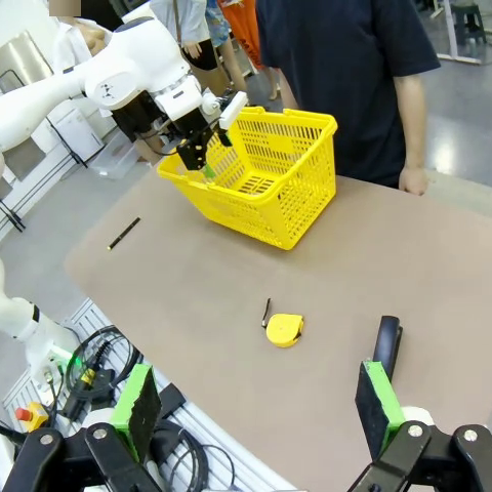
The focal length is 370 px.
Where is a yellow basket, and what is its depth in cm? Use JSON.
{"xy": [250, 181], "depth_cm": 96.3}
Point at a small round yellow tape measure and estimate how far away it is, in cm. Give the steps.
Position in the image: (283, 330)
Edges: (265, 330), (301, 330)
Size in pixels = 301 - 265 = 36 px
True size ≈ 6.4 cm
Distance from the camera = focal length · true size / size in pixels = 370 · 6.4 / 36 = 65.8 cm
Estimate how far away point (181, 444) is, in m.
0.728
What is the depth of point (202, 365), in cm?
67.5
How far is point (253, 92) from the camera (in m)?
3.387
